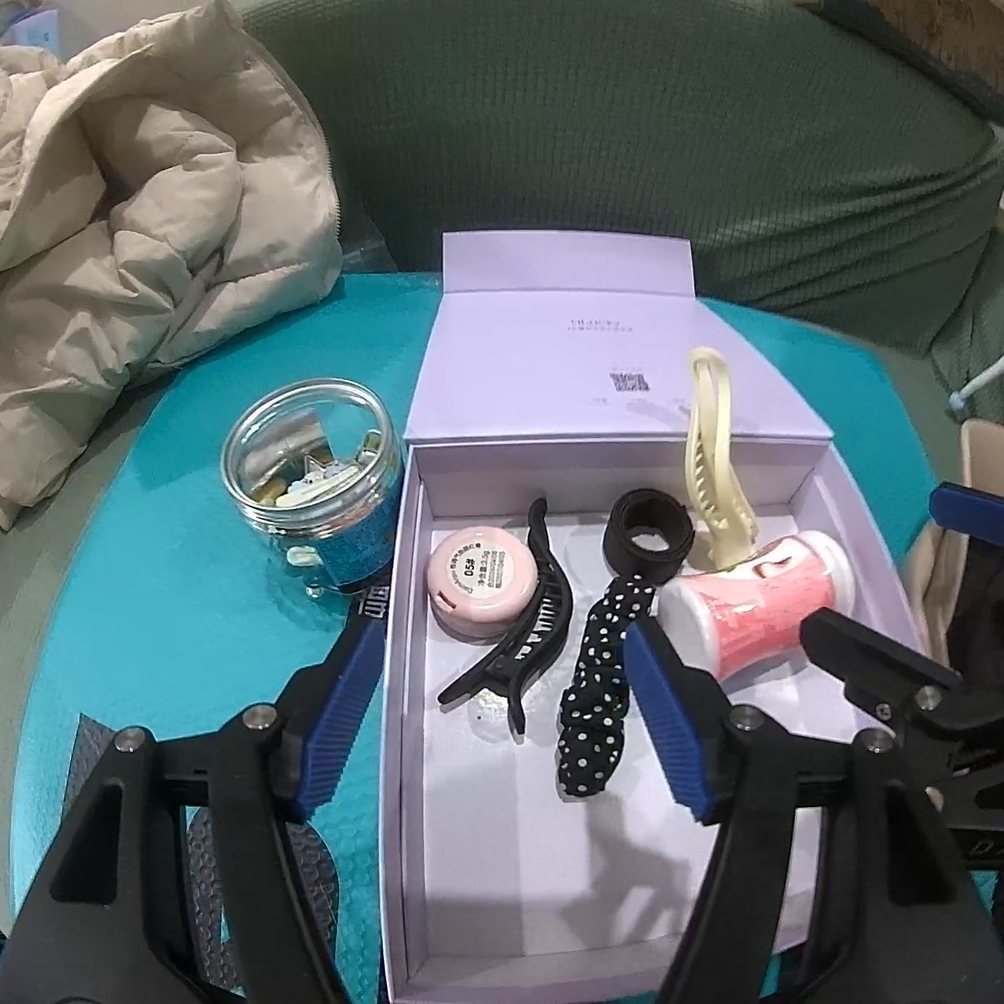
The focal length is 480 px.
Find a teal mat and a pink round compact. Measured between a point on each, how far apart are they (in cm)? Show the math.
Teal mat: at (133, 580), depth ~ 21.0 cm
Pink round compact: at (483, 587), depth ~ 19.2 cm
Offset in the image plane ~ 20.9 cm
Depth offset = 21.0 - 19.2 = 1.8 cm
Total distance = sqrt(offset in the image plane**2 + depth offset**2) = sqrt(20.9**2 + 1.8**2) = 21.0 cm
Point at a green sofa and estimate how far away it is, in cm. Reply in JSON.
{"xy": [675, 140], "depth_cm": 28.3}
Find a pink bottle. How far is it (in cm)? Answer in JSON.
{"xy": [752, 611], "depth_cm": 16.0}
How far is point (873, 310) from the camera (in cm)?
36.6
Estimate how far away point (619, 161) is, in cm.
30.6
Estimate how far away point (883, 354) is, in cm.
35.8
